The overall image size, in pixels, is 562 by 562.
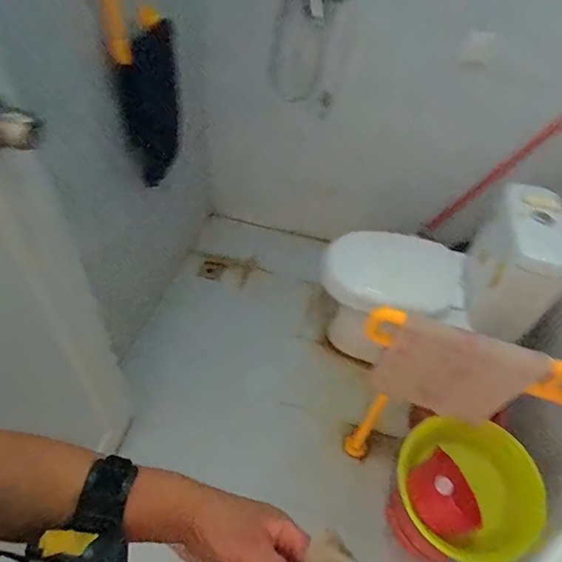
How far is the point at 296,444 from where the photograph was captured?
4.458ft

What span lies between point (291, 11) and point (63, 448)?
1.279 m

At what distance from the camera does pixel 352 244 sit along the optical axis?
1.621 metres

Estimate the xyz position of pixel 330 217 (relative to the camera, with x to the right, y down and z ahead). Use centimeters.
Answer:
(22.8, -28.8, 193.5)

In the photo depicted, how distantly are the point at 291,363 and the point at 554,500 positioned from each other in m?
0.766

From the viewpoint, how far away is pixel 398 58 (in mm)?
1479

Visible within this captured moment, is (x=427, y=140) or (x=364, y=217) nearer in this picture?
(x=427, y=140)

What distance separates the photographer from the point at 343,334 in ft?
5.582

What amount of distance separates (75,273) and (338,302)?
984 mm

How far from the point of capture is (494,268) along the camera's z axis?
1226mm

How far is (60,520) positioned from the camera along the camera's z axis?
0.327 metres

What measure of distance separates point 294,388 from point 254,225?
788 mm

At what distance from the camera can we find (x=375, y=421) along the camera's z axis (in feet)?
4.357

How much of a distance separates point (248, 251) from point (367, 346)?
25.39 inches

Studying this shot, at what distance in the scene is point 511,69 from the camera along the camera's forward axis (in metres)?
1.446

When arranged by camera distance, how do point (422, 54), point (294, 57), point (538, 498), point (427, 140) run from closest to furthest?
point (538, 498), point (294, 57), point (422, 54), point (427, 140)

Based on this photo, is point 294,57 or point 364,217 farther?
point 364,217

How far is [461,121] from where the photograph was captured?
1.594 m

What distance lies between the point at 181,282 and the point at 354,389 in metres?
0.826

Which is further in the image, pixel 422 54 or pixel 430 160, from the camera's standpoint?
pixel 430 160

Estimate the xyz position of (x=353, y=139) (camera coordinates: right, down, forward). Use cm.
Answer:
(28.8, -55.9, 167.6)

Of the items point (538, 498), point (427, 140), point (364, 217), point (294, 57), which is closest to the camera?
point (538, 498)

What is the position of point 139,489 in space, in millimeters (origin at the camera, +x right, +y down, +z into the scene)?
(-114, 169, 343)
